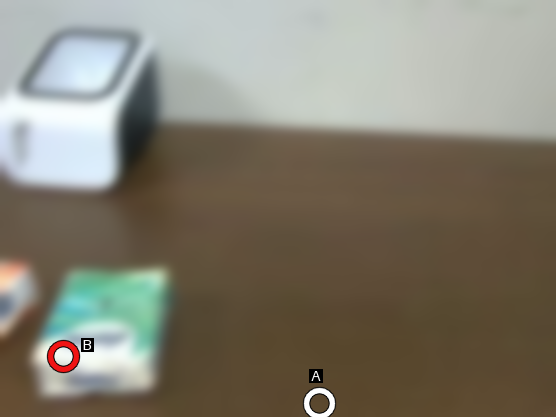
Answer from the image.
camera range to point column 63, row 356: 338 mm
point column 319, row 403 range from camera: 338 mm
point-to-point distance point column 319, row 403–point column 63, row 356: 121 mm
